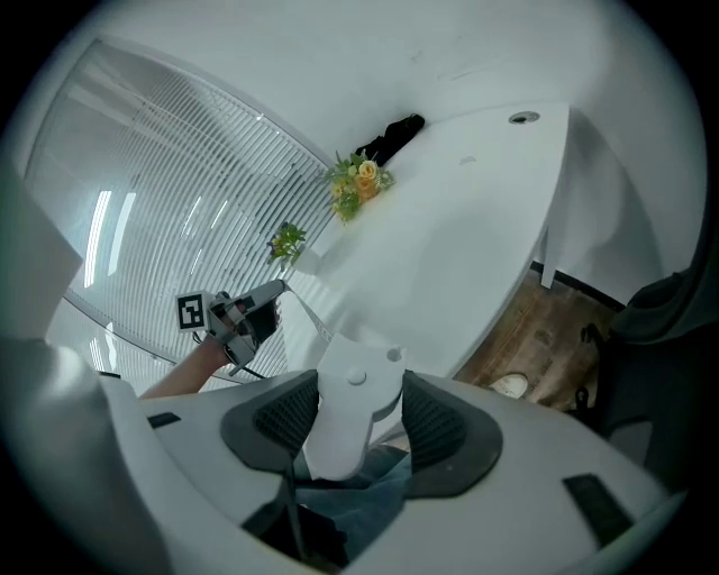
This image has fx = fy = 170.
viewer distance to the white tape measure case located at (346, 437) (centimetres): 7
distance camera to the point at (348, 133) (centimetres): 48
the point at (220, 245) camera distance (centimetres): 50
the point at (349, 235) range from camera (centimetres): 41
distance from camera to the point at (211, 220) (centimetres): 45
